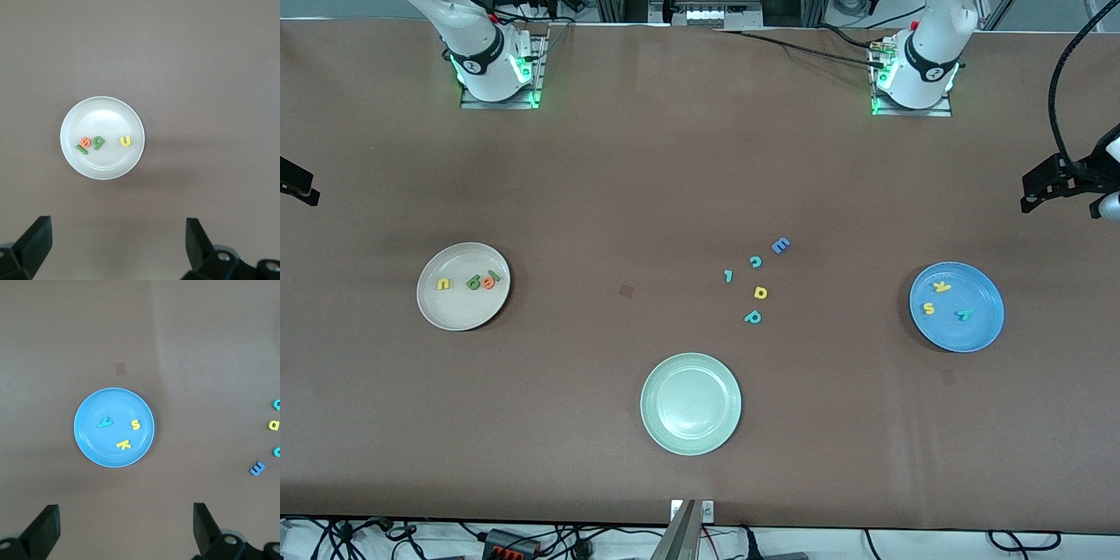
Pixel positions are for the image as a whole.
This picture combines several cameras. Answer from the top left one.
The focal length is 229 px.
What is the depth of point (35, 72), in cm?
53.2
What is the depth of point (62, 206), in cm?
58.6
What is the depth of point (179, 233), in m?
0.591
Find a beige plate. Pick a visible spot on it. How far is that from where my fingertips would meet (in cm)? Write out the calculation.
Where the fingertips would meet: at (120, 222), depth ≈ 16.4 cm
Beige plate: at (102, 115), depth ≈ 54.4 cm
Ahead = object depth − fingertip depth = 54.4 − 16.4 = 38.0 cm
Right of the fingertips ≈ -6.8 cm
Down from the fingertips ≈ -11.7 cm
Total distance = √(ahead² + right² + down²) = √(38.0² + (-6.8)² + (-11.7)²) = 40.3 cm
